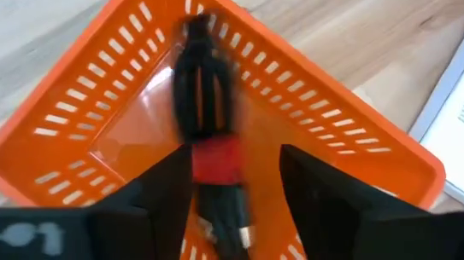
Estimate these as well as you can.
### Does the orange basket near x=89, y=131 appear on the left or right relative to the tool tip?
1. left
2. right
1

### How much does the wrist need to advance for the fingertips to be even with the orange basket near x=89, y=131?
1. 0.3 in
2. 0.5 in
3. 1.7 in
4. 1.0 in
3

